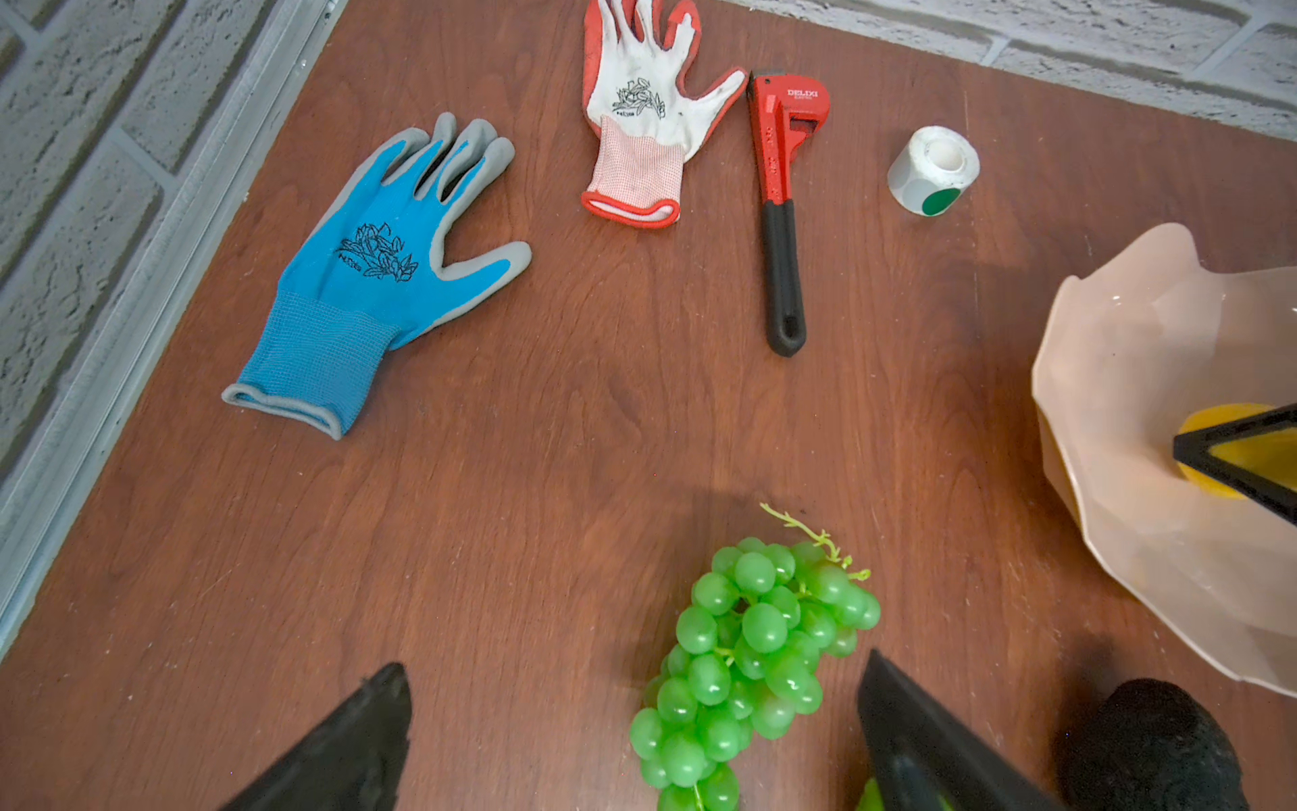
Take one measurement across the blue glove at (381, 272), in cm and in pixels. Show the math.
Physical size ≈ 22.2 cm
Edges: (237, 405), (514, 151)
Size in pixels = √((514 − 237)² + (405 − 151)²) = 376 px
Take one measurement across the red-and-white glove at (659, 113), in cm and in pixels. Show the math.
Physical size ≈ 10.3 cm
Edges: (585, 112), (722, 114)
Size in pixels = √((722 − 585)² + (114 − 112)²) = 137 px
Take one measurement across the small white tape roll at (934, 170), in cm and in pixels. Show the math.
Physical size ≈ 5.1 cm
Edges: (906, 146), (958, 196)
Size in pixels = √((958 − 906)² + (196 − 146)²) = 72 px
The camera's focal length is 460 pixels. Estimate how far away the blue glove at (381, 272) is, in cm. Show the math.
Depth = focal length × physical size ÷ size in pixels = 460 × 22.2 ÷ 376 = 27.2 cm
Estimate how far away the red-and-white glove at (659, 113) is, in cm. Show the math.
Depth = focal length × physical size ÷ size in pixels = 460 × 10.3 ÷ 137 = 34.6 cm
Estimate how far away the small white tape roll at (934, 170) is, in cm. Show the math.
Depth = focal length × physical size ÷ size in pixels = 460 × 5.1 ÷ 72 = 32.6 cm
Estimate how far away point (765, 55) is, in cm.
38.5
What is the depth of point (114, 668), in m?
0.223
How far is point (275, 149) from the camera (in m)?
0.317
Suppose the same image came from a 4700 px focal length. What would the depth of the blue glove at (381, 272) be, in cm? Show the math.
Depth = focal length × physical size ÷ size in pixels = 4700 × 22.2 ÷ 376 = 277.5 cm
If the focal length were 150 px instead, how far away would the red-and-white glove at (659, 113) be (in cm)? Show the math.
Depth = focal length × physical size ÷ size in pixels = 150 × 10.3 ÷ 137 = 11.3 cm
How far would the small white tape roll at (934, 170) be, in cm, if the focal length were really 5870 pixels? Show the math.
Depth = focal length × physical size ÷ size in pixels = 5870 × 5.1 ÷ 72 = 415.8 cm
